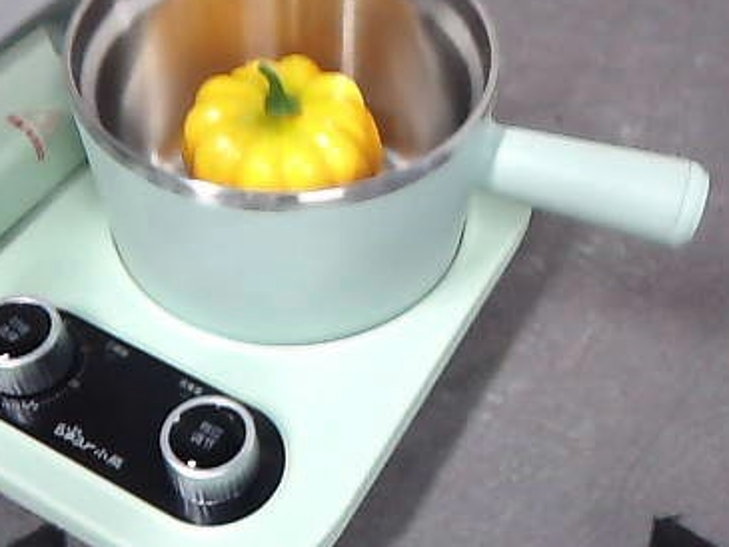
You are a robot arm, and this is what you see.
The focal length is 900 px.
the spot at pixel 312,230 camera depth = 302 mm
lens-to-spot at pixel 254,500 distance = 309 mm
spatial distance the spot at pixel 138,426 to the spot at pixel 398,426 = 96 mm
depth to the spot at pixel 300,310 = 337 mm
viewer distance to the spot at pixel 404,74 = 378 mm
